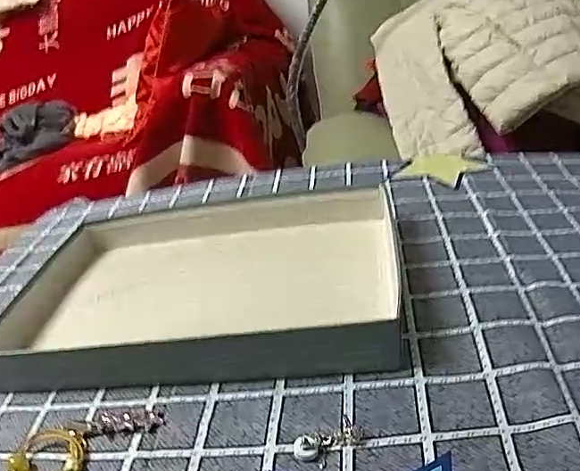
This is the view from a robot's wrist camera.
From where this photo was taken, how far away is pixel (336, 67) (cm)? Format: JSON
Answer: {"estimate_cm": 131.4}
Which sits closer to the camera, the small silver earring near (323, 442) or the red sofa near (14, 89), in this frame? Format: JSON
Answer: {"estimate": "small silver earring"}
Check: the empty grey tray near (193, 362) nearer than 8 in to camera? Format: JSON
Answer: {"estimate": false}
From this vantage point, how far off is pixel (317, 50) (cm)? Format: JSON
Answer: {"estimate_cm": 137.9}
